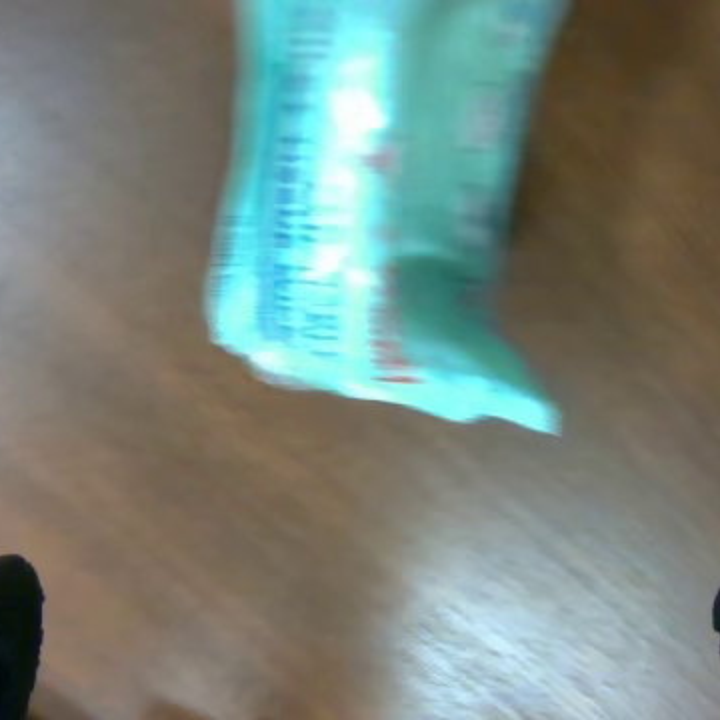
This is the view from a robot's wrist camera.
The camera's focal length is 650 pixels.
Relative to where the jaws point in the wrist view, the packet is 67 mm up.
Along the gripper's pointing direction, the packet lies ahead of the fingertips by 38 mm.
